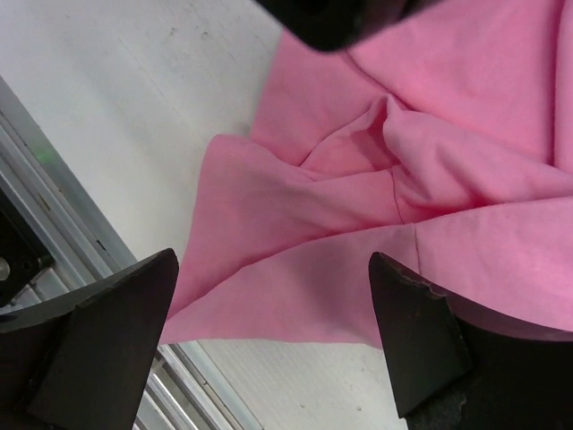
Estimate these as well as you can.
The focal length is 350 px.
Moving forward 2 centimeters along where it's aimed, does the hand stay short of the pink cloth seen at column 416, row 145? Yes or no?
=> yes
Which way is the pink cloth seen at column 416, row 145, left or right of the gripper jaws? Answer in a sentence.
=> To line up with the pink cloth seen at column 416, row 145, the gripper must shift right.
